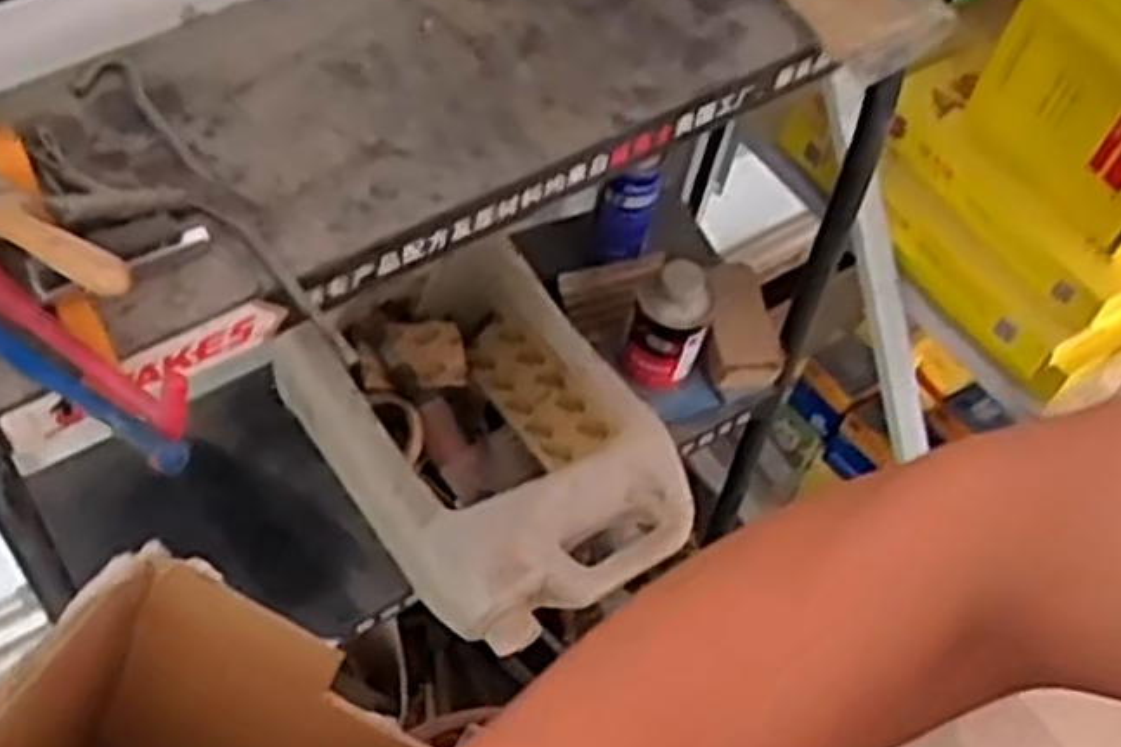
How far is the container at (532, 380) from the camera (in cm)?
98.6
